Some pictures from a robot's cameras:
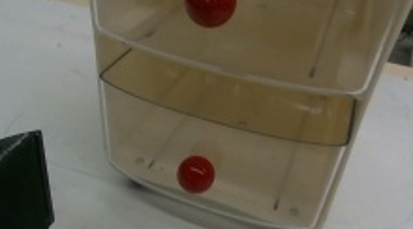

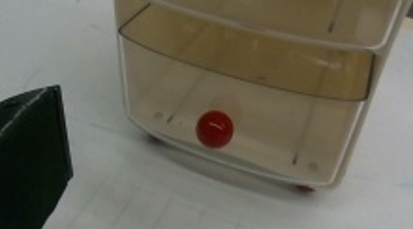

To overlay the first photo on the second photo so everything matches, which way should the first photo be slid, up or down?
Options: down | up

up

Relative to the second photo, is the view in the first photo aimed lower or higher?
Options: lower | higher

higher

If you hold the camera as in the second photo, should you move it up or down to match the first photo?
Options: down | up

up

